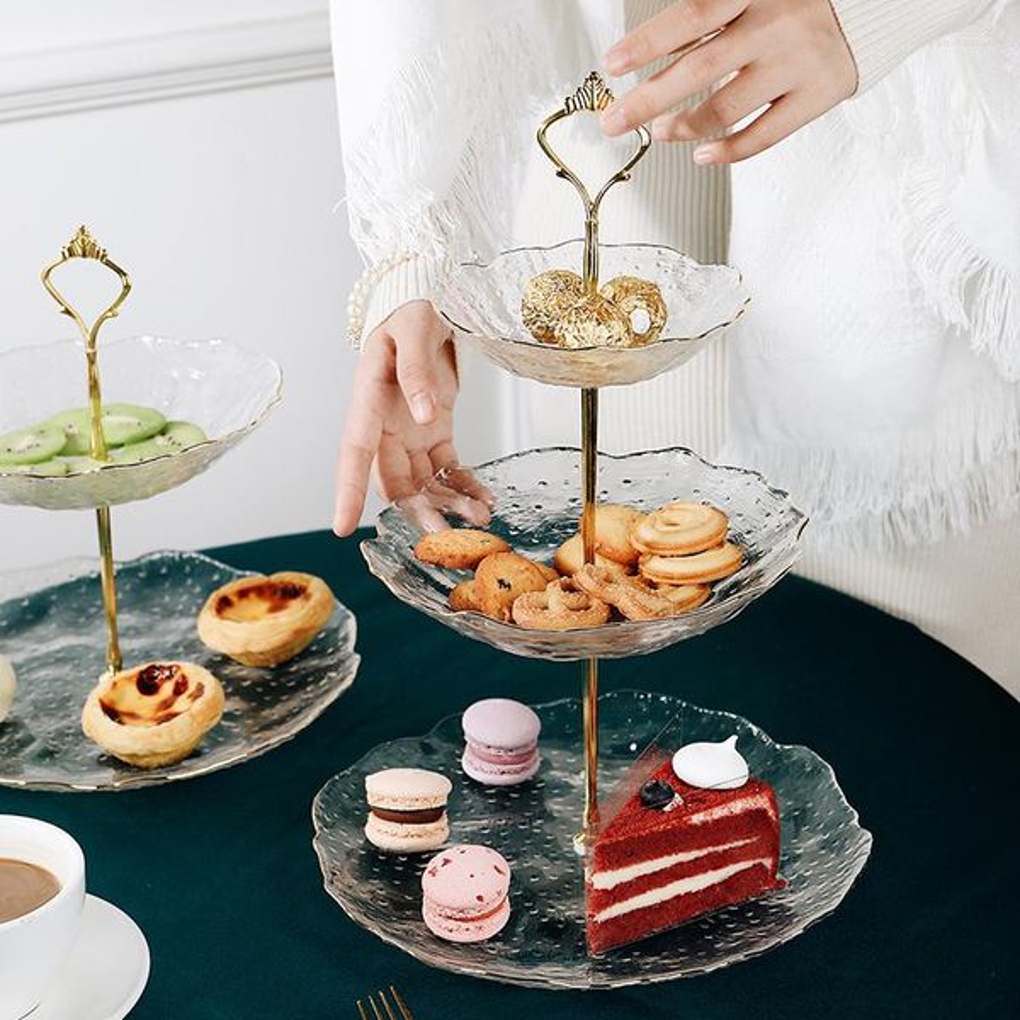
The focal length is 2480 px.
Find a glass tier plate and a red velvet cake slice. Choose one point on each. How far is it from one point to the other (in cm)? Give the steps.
Glass tier plate: pixel (558, 864), depth ≈ 115.6 cm
Red velvet cake slice: pixel (682, 847), depth ≈ 110.2 cm
Gap across the image ≈ 5.6 cm
Depth gap = 115.6 − 110.2 = 5.4 cm
Distance = √(gap across the image² + depth gap²) = √(5.6² + 5.4²) = 7.8 cm
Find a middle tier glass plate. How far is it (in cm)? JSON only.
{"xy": [556, 519], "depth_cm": 117.9}
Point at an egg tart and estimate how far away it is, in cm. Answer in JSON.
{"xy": [153, 713], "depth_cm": 121.7}
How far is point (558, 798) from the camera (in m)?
1.206
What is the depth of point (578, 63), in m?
1.334
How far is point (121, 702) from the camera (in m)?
1.222
